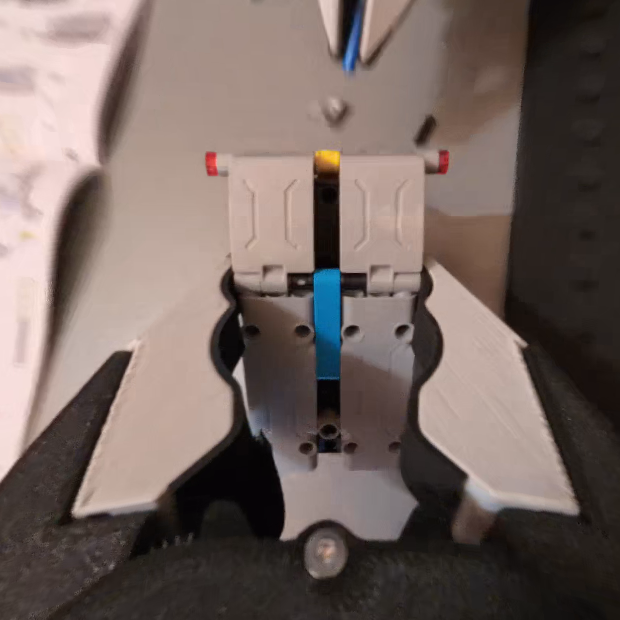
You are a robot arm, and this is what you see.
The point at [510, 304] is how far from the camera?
Roughly 0.170 m from the viewpoint.
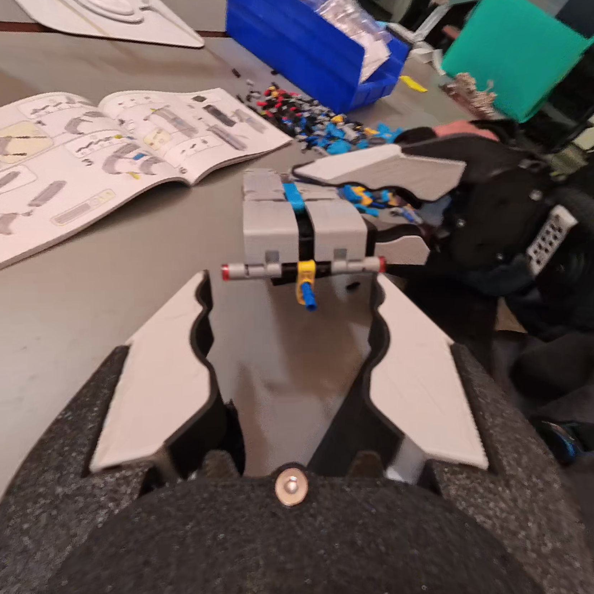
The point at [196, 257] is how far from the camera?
Roughly 0.237 m from the viewpoint.
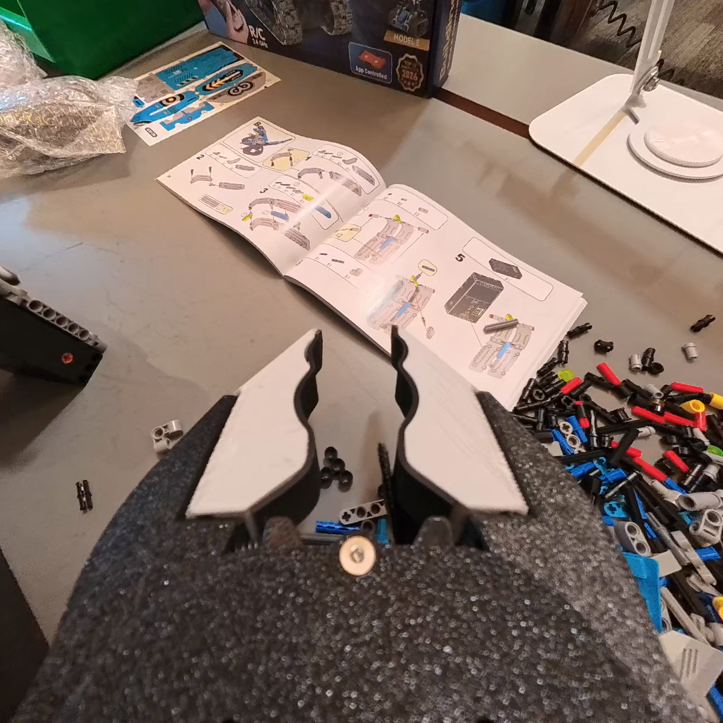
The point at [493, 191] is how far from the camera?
Roughly 0.268 m from the viewpoint.
